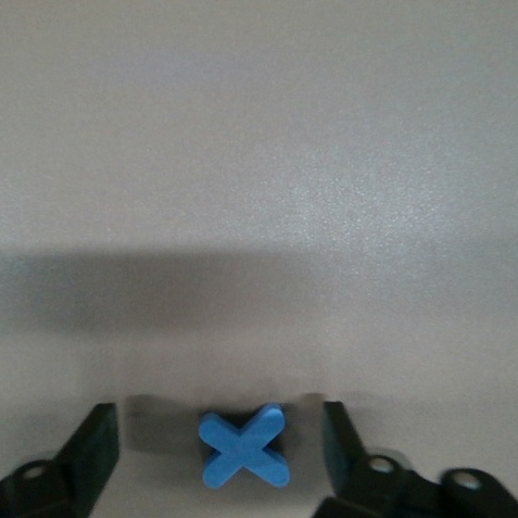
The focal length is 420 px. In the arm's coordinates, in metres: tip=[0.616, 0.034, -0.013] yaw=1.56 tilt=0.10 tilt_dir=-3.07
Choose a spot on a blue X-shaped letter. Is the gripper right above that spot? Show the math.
Blue X-shaped letter: at (241, 447)
Spot straight below the gripper: (219, 415)
Gap right in the image ≈ 0.009 m
Gap up in the image ≈ -0.007 m
Image right, in the arm's axes = (cos(yaw), sin(yaw)) = (cos(1.56), sin(1.56)) = (0.011, 1.000)
Image up, in the arm's axes = (-sin(yaw), cos(yaw)) = (-1.000, 0.011)
Move = gap right · image right + gap up · image up = 0.009 · (0.011, 1.000) + (-0.007) · (-1.000, 0.011) = (0.007, 0.009) m
Target = tip + move = (0.616, 0.034) + (0.007, 0.009) = (0.623, 0.043) m
Distance to move = √(0.007² + 0.009²) = 0.011 m
Lined up (within 0.02 m)? 0.011 < 0.02, so yes
